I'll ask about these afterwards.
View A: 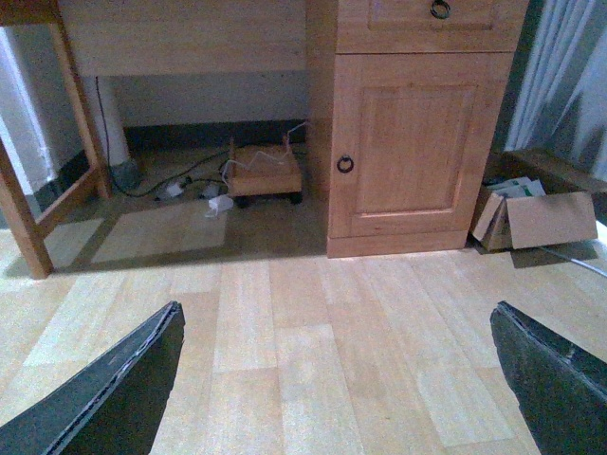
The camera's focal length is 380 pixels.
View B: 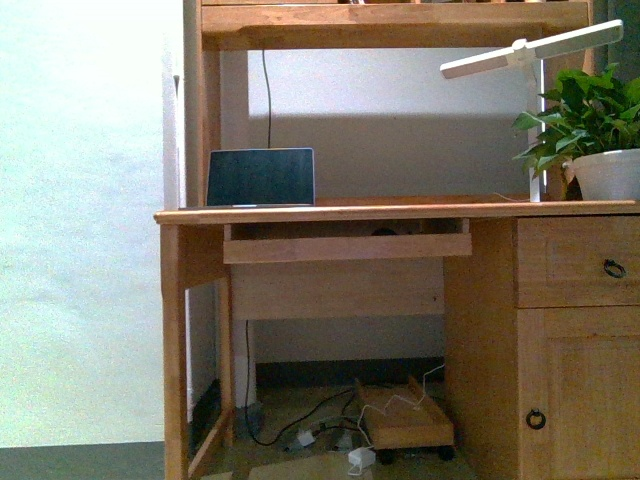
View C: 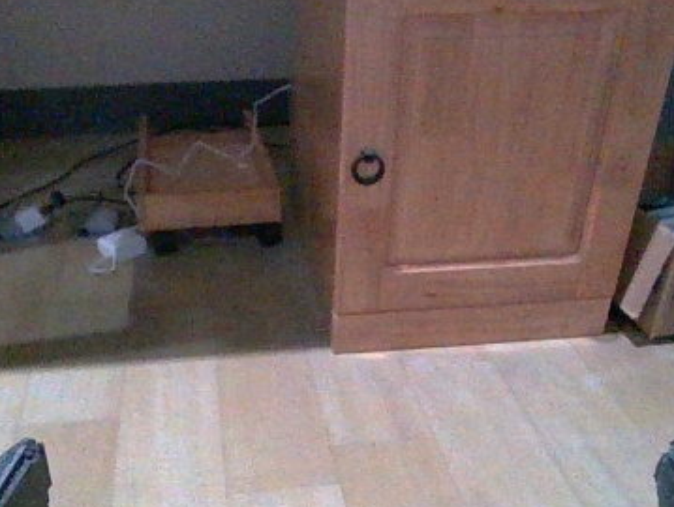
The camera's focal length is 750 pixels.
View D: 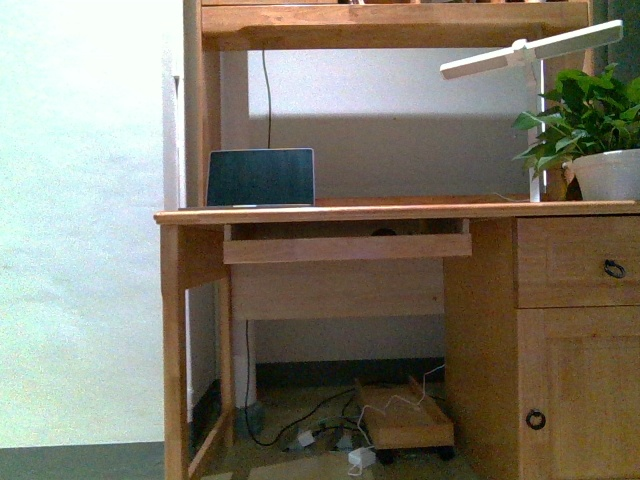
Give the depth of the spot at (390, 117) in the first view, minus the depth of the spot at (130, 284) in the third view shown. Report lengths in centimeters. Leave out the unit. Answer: -32.0
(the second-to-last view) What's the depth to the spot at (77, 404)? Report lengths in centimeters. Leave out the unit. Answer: 94.0
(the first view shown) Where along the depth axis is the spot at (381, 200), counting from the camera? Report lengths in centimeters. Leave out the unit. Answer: 100.3
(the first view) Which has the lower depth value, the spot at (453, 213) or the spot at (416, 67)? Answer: spot at (416, 67)
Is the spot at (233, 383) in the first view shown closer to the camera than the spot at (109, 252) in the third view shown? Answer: yes
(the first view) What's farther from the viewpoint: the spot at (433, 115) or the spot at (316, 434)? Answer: spot at (433, 115)
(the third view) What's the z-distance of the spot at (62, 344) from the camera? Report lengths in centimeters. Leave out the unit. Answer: 106.2
